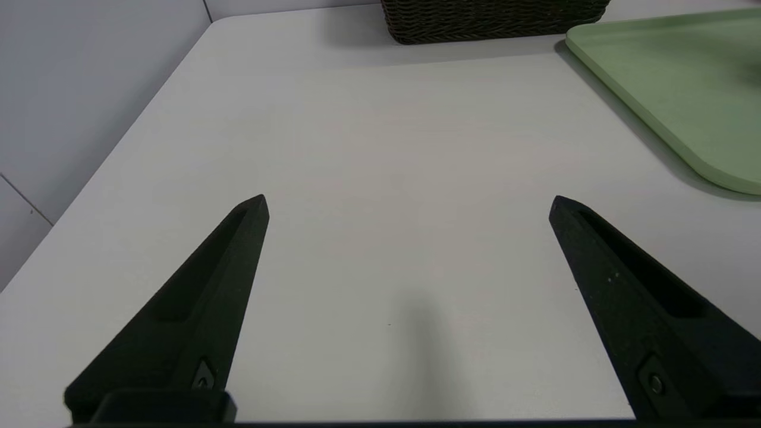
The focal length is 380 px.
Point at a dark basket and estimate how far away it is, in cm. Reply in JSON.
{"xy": [493, 21], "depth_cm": 41.4}
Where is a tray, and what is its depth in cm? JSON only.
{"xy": [672, 76], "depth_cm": 34.0}
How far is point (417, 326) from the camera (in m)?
0.19
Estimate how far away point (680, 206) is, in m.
0.23
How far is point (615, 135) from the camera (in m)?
0.29
